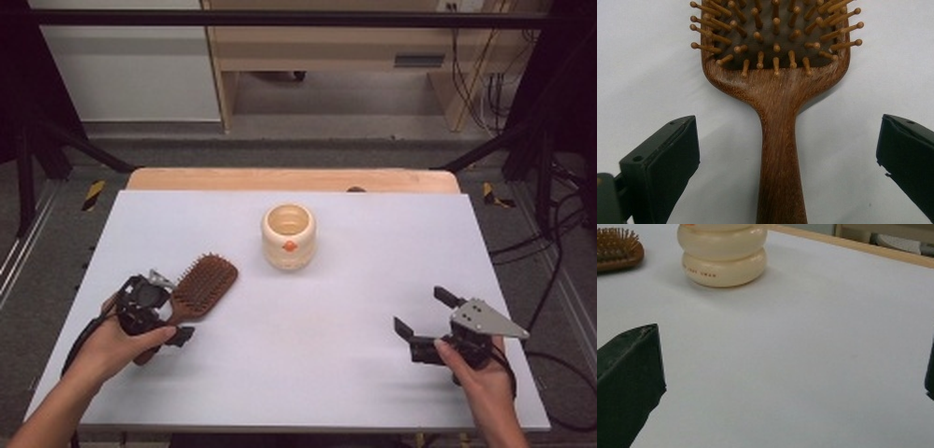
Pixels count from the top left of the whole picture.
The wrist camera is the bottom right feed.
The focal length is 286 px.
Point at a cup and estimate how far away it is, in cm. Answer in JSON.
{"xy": [720, 232], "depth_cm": 29.1}
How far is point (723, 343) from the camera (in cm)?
24.6
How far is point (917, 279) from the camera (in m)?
0.35
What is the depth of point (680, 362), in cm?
22.7
